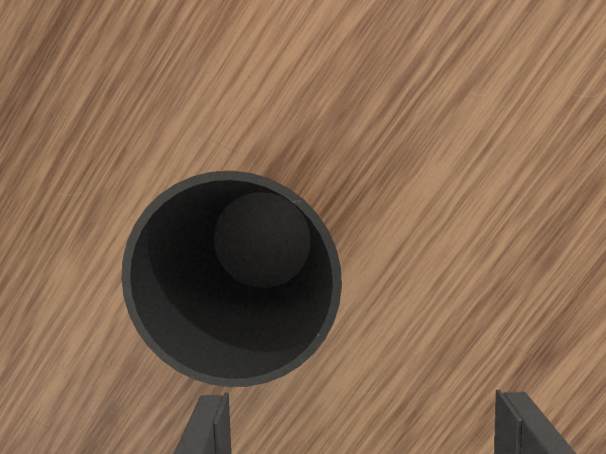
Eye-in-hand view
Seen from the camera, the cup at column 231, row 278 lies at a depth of 269 millimeters.
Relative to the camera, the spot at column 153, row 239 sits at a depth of 203 millimeters.
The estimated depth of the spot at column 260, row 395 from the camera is 284 millimeters.
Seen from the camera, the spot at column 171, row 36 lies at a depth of 260 millimeters.
